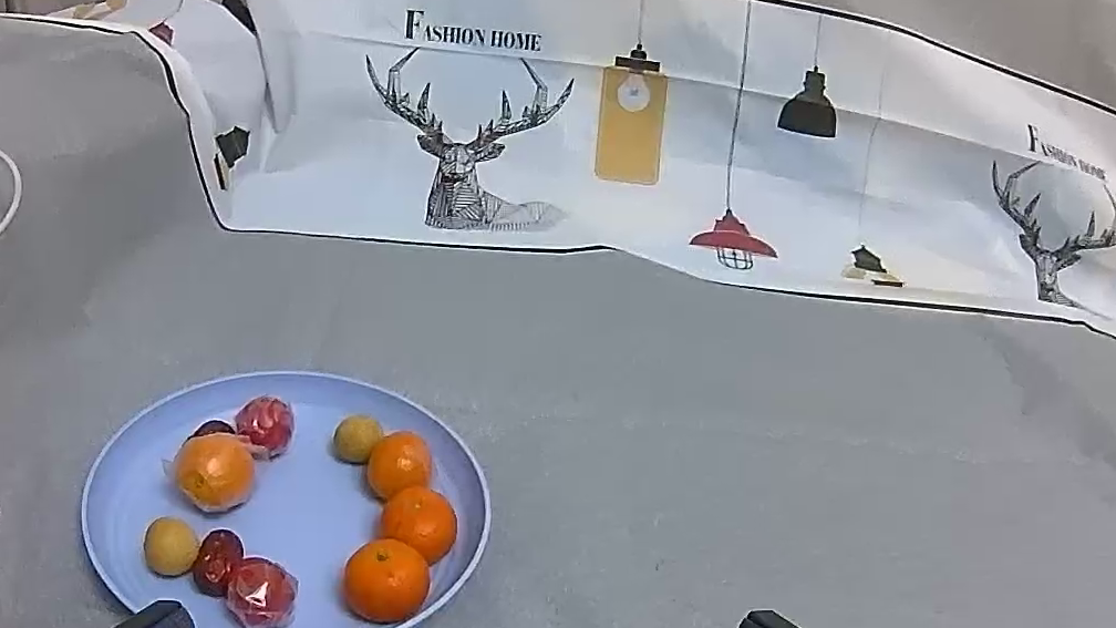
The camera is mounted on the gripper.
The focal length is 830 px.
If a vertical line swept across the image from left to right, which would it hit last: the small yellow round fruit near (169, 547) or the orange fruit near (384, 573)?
the orange fruit
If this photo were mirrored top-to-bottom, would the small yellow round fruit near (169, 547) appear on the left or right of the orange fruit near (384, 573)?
left
